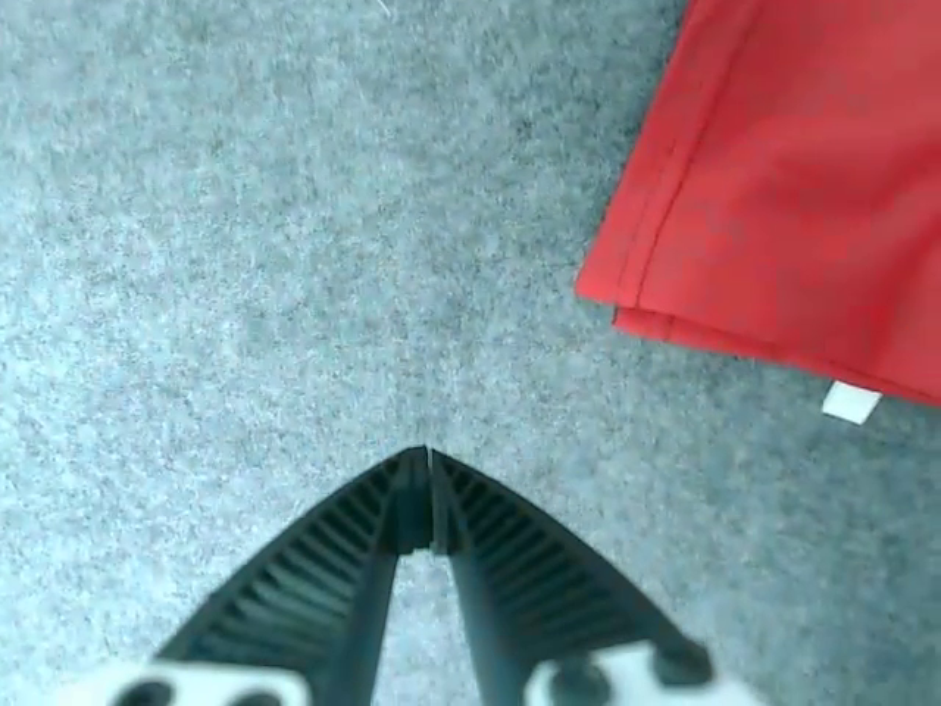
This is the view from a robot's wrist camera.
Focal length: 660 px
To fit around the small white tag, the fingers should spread 1.6 cm.
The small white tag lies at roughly 22.2 cm from the camera.
